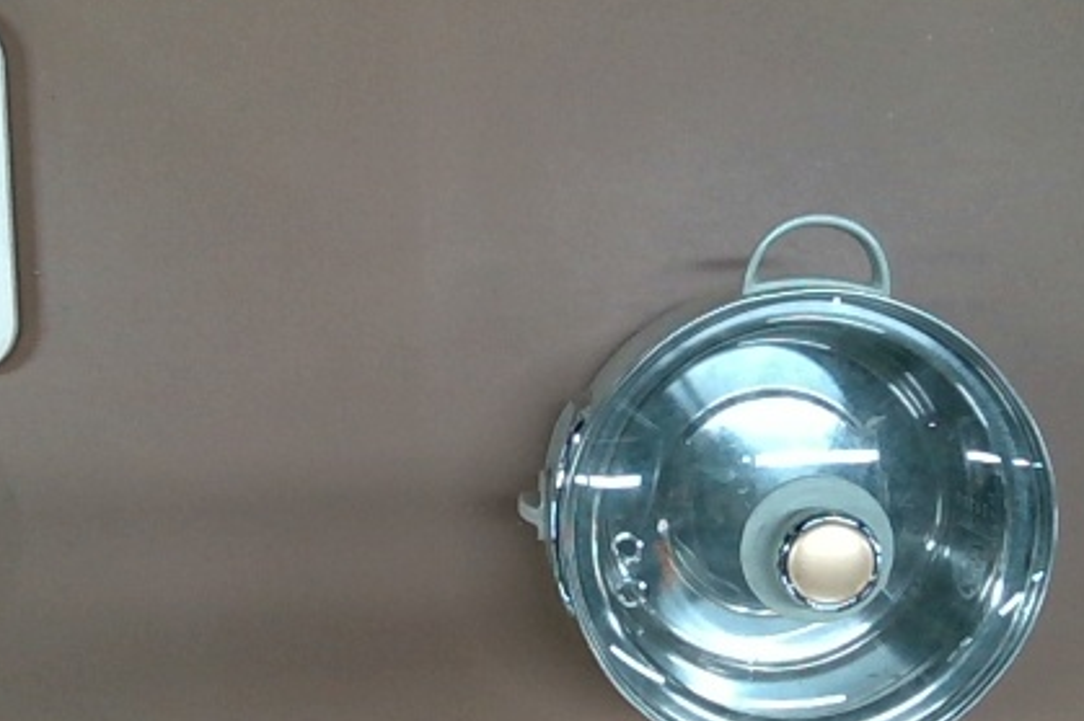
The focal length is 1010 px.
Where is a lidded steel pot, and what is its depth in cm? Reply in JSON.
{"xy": [813, 536], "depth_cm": 43.7}
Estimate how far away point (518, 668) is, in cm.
64.2
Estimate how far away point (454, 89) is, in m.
0.59
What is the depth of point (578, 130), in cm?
59.5
